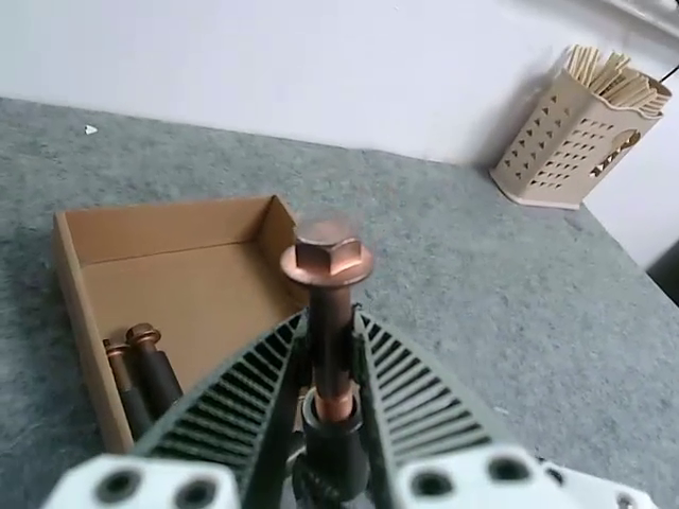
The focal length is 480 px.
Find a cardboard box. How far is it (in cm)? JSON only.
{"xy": [160, 227], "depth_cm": 32.4}
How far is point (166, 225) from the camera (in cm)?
32.5
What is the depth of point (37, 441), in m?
0.234
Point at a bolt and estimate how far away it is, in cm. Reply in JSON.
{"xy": [327, 276], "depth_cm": 10.8}
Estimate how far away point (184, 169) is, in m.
0.421
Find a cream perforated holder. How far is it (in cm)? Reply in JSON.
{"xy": [562, 139], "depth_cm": 57.6}
